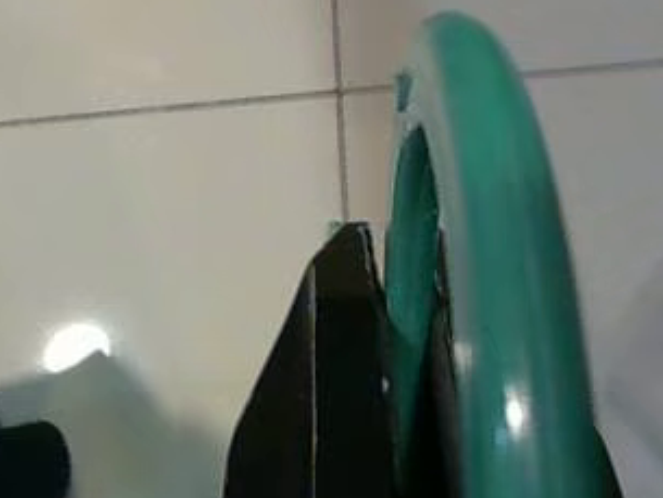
Input: How far from the camera would you say the surface at (x=277, y=59) is, in cm? Tell me briefly.
Output: I'd estimate 86.7 centimeters.
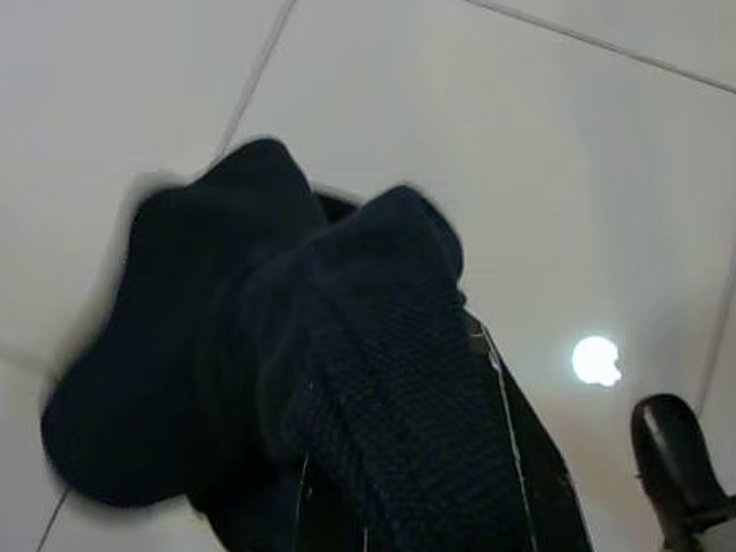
Input: How far from the camera would you say the surface at (x=368, y=379) is, in cm? Tell me briefly.
Output: I'd estimate 7.2 centimeters.
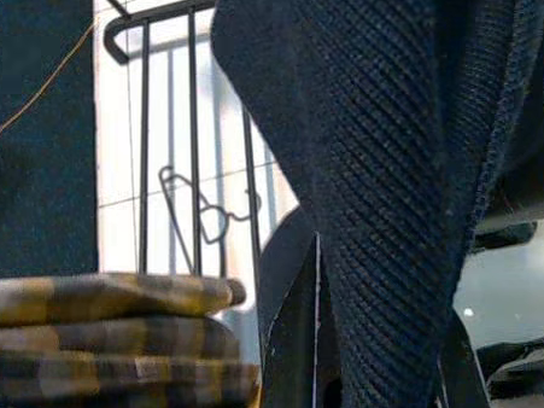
Input: How far from the camera would you say the surface at (x=294, y=372) is, in cm? Tell me briefly.
Output: I'd estimate 6.6 centimeters.
